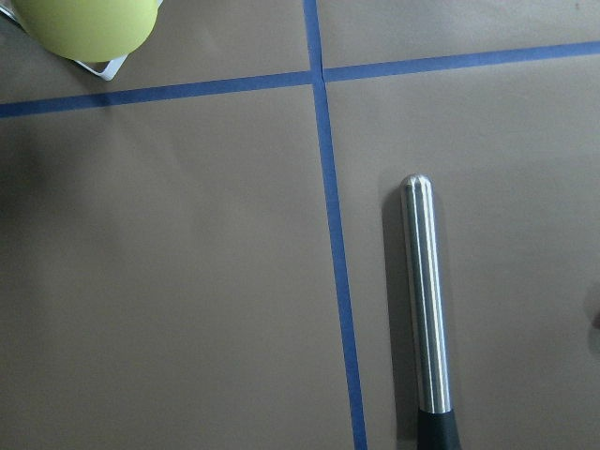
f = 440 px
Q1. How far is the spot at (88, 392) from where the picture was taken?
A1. Close to 12.8 in.

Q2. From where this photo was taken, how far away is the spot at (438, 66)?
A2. About 13.0 in from the camera.

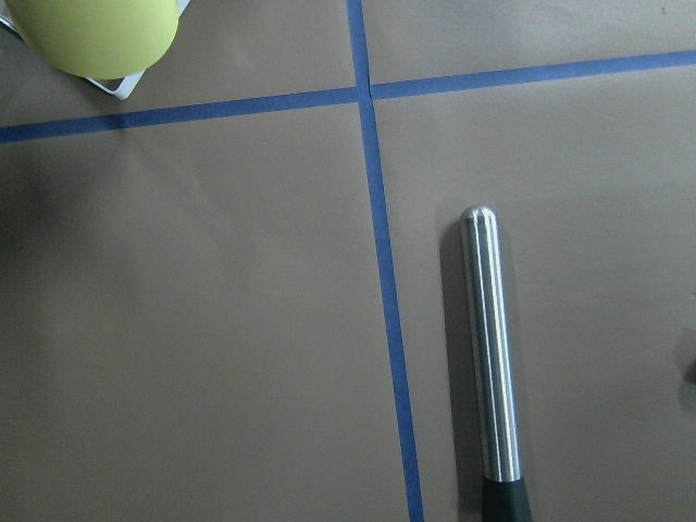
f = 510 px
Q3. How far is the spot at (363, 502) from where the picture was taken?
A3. Close to 13.2 in.

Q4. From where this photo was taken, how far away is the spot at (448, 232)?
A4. About 13.1 in from the camera.

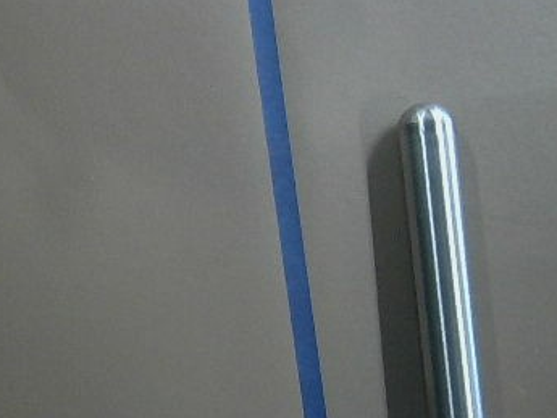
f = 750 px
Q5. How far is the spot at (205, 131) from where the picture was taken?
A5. Close to 12.6 in.

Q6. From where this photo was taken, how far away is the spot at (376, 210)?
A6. About 12.9 in from the camera.

